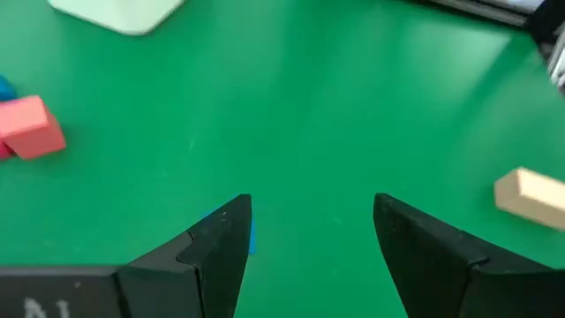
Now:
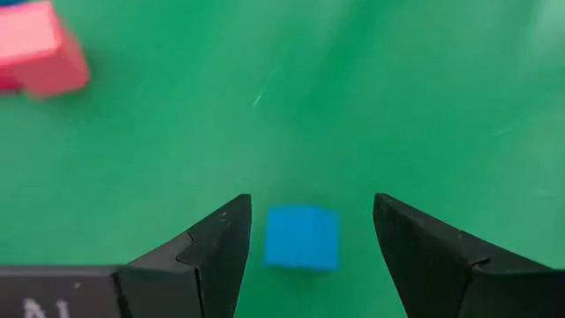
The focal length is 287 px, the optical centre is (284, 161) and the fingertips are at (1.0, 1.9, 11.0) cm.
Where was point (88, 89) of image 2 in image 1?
[65, 151]
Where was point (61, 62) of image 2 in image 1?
[48, 132]
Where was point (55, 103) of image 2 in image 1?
[39, 163]
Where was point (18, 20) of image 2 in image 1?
[14, 110]
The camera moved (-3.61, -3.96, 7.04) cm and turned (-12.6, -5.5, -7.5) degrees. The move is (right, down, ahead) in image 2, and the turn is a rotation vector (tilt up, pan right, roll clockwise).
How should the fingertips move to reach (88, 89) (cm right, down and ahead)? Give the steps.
Match in image 1: (65, 151)
Lens distortion: small
With the camera's turn undone = (65, 151) rotated by (12.6, 5.5, 7.5) degrees = (105, 63)
Disparity in y = 63 - 89 = -26 px
Pixels from centre = 63 - 161 = -98 px
Depth = (focal length × move down - pixels from centre × move ahead) / disparity = (287 × (-3.96) - (-98) × 7.04) / (-26) = (-1136.52 - (-689.92)) / (-26) = -446.6 / (-26) = 17.2 cm
Right of the camera ≈ -11.9 cm
Down from the camera ≈ -4.4 cm
From the fingertips = (right, down, depth) - fingertips = (-11.9, -4.4, 17.2) - (1.0, 1.9, 11.0) = (-12.9, -6.3, 6.2) cm
Between the fingers? no
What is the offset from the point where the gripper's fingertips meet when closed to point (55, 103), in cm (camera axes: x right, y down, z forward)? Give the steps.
Match in image 1: (39, 163)
Lens distortion: small
With the camera's turn undone = (39, 163) rotated by (12.6, 5.5, 7.5) degrees = (82, 72)
Disparity in y = 72 - 103 = -31 px
Pixels from centre = 72 - 161 = -89 px
Depth = (focal length × move down - pixels from centre × move ahead) / disparity = (287 × (-3.96) - (-89) × 7.04) / (-31) = (-1136.52 - (-626.56)) / (-31) = -509.96 / (-31) = 16.5 cm
Right of the camera ≈ -13.4 cm
Down from the camera ≈ -3.4 cm
From the fingertips = (right, down, depth) - fingertips = (-13.4, -3.4, 16.5) - (1.0, 1.9, 11.0) = (-14.4, -5.3, 5.5) cm
Between the fingers? no
